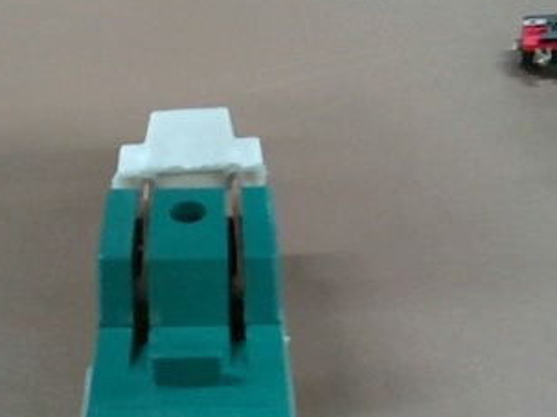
1. Tell me the distance between the spot at pixel (504, 52) and the spot at pixel (78, 243).
A. 14.4cm
B. 23.4cm
B
2. Let me know the depth of the spot at pixel (412, 199).
A. 49.1cm
B. 26.5cm
C. 90.8cm
B
3. camera to the spot at pixel (78, 243) distance pls
A. 16.3cm
B. 23.8cm
C. 34.8cm
D. 11.1cm
B
4. Guess how far the spot at pixel (72, 265) is from the lens.
A. 22.8cm
B. 12.5cm
A
